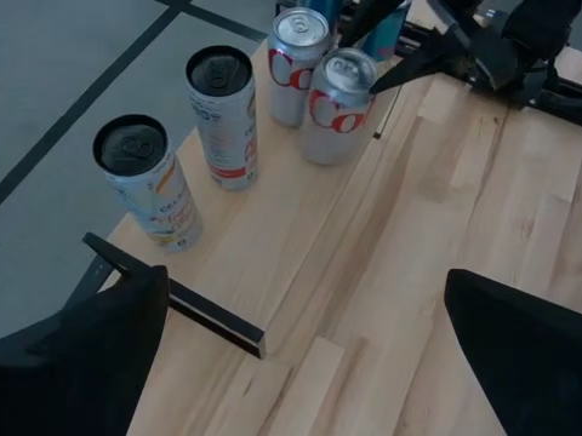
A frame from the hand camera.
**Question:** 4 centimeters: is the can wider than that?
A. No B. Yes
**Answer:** B

